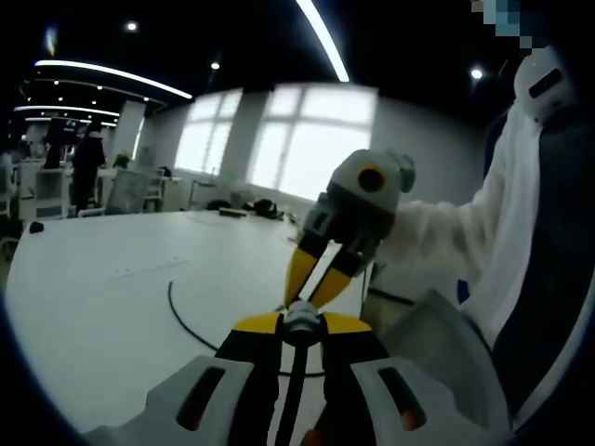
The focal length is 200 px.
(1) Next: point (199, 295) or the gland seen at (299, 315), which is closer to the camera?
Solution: gland seen at (299, 315)
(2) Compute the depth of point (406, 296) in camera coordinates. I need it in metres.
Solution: 2.18
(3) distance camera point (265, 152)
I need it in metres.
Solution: 2.72
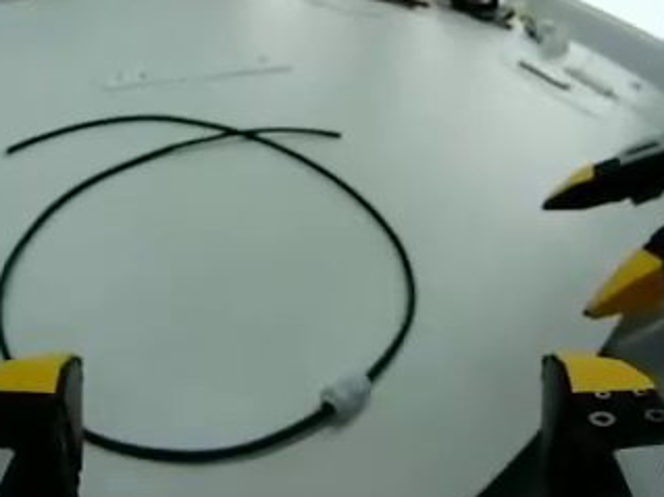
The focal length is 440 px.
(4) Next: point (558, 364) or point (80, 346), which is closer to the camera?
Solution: point (558, 364)
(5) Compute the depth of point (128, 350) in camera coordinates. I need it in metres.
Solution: 0.26
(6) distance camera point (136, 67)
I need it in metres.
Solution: 0.55
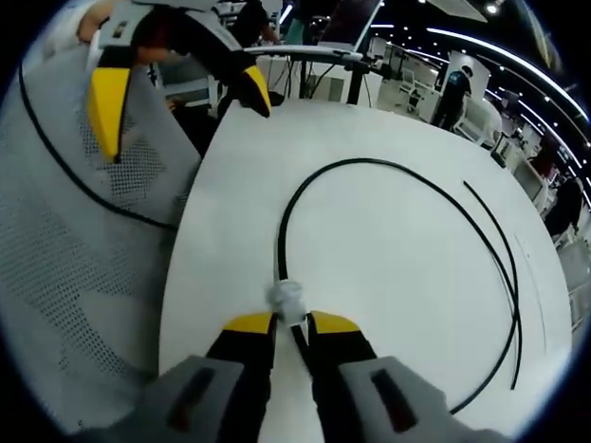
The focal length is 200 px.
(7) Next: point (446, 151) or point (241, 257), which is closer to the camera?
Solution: point (241, 257)
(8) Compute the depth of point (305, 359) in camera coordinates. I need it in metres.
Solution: 0.11
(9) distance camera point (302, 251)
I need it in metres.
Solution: 0.17
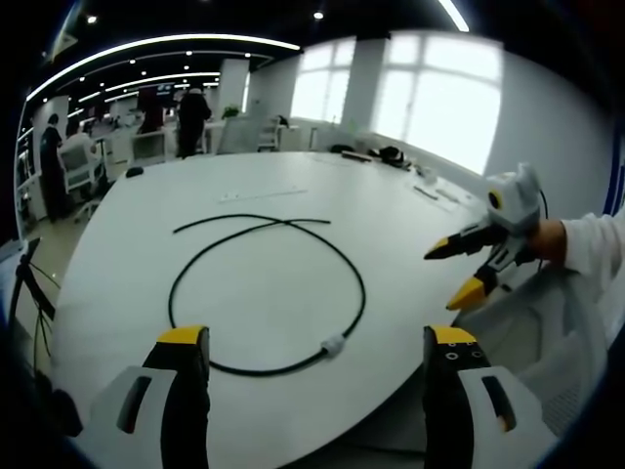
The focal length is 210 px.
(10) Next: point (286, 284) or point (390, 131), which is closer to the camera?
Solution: point (286, 284)
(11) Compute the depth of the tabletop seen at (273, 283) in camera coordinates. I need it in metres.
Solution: 0.33
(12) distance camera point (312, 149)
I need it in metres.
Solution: 3.14
